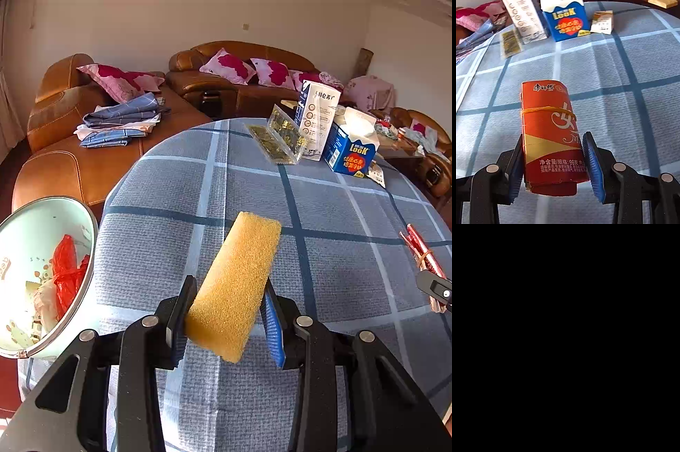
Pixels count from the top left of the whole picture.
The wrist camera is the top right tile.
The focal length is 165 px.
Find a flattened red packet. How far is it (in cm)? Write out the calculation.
Pixel: (551, 132)
Edges: (522, 140), (579, 136)
Size in pixels = √((579 − 522)² + (140 − 136)²) = 57 px
Physical size ≈ 3.8 cm
Depth = focal length × physical size / size in pixels = 165 × 3.8 / 57 = 11.0 cm
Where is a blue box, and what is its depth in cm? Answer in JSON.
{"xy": [565, 21], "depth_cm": 27.5}
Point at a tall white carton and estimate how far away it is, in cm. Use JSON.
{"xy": [524, 12], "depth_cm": 28.6}
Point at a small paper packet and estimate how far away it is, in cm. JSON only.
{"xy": [603, 22], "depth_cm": 27.0}
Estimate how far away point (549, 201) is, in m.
0.128
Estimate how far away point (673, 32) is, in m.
0.208
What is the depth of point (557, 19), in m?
0.272
